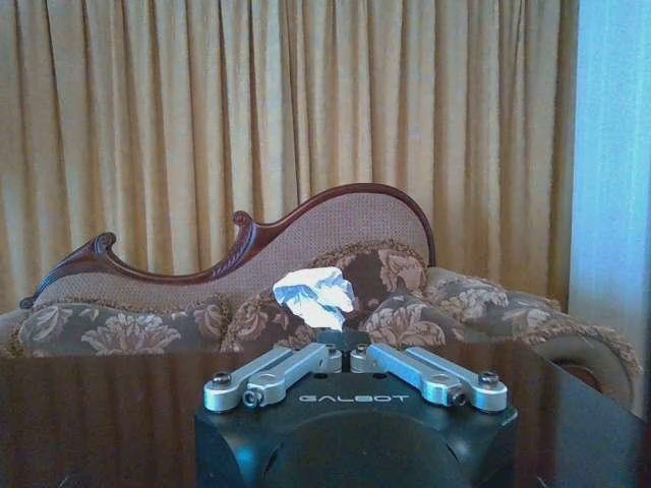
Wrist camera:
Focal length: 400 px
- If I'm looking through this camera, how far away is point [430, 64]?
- roughly 2159 mm
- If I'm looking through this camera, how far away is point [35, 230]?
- roughly 2126 mm
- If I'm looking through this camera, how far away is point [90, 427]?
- roughly 322 mm
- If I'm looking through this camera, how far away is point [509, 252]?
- roughly 2279 mm
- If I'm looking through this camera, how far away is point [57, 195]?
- roughly 2109 mm
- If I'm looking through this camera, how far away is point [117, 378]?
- roughly 415 mm
